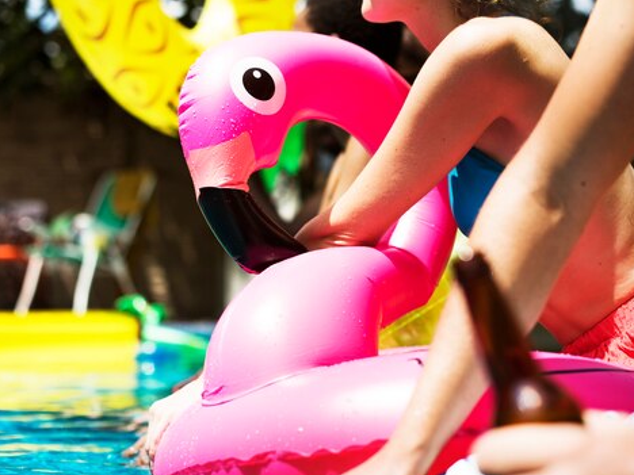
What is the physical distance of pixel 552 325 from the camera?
6.71ft

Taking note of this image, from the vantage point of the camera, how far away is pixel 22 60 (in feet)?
38.5

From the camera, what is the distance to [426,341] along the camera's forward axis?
3.18 meters

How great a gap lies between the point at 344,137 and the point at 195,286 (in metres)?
10.1

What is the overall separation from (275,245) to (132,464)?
0.97 metres

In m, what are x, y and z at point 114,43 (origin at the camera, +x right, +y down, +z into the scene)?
(-0.75, -0.72, 4.30)

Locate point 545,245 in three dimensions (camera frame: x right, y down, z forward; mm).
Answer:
(253, 9, 1269)

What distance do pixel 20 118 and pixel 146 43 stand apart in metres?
9.00

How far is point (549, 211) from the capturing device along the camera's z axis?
4.15ft

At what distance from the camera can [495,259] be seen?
1261 mm

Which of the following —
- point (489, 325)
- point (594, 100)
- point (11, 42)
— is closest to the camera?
point (489, 325)

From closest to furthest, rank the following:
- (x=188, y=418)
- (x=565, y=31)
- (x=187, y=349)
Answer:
(x=188, y=418) → (x=187, y=349) → (x=565, y=31)

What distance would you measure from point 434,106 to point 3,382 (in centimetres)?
402

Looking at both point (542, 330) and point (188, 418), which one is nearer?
point (188, 418)

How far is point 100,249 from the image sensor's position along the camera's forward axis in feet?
34.2

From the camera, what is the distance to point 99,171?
13163 millimetres

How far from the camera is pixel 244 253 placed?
208cm

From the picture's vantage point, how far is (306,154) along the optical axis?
470cm

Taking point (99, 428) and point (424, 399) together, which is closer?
point (424, 399)

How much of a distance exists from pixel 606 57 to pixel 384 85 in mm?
956

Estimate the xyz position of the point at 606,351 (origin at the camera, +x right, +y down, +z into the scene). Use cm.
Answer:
(49, 19, 195)

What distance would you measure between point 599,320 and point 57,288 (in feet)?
36.9

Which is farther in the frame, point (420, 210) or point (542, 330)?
point (542, 330)
